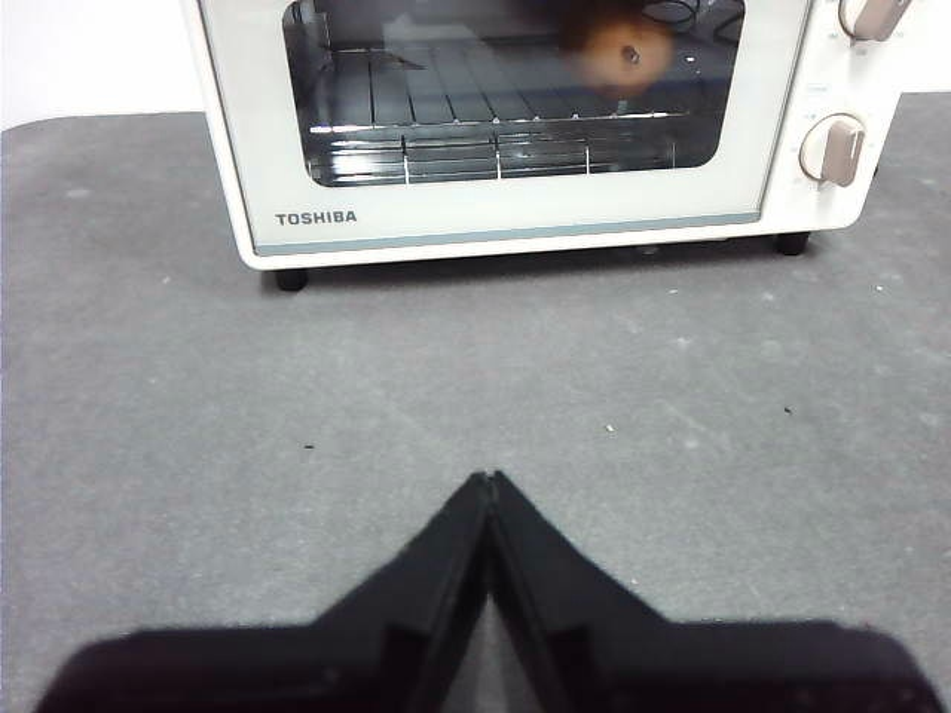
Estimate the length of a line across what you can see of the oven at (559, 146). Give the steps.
Actual size ~ 35.5 cm
Endpoints: (213, 146), (883, 146)
Size in the image = 883 - 213 = 670 px
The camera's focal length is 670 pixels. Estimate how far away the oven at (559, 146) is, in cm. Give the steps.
Distance = focal length * actual size / size in the image = 670 * 35.5 / 670 = 35.5 cm
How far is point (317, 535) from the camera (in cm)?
25.4
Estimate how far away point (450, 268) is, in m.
0.423
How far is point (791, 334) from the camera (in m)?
0.364
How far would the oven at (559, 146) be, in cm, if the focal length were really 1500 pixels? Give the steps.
Distance = focal length * actual size / size in the image = 1500 * 35.5 / 670 = 79.5 cm
